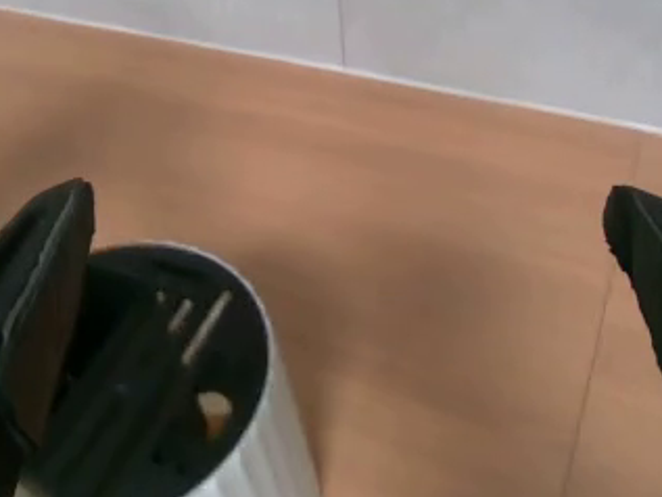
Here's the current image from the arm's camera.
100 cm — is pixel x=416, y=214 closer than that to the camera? yes
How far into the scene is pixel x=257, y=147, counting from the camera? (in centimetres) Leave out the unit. 72.4
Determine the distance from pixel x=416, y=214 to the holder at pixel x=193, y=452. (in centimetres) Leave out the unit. 39.7
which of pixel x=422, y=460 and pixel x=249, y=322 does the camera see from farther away pixel x=422, y=460
